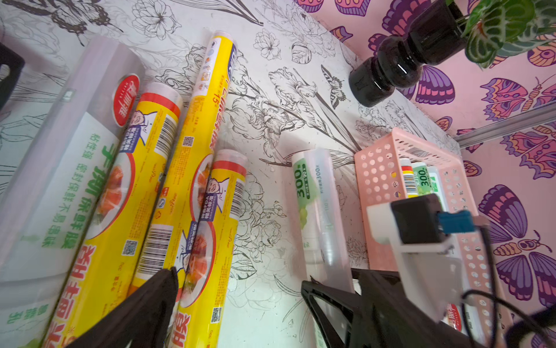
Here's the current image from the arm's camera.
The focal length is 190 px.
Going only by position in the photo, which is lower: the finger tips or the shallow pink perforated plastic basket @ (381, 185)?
the finger tips
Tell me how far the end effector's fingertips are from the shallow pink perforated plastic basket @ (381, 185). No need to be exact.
288 millimeters
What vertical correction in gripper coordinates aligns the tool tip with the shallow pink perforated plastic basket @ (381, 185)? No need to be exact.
down by 75 millimeters
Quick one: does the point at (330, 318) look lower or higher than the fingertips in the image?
lower
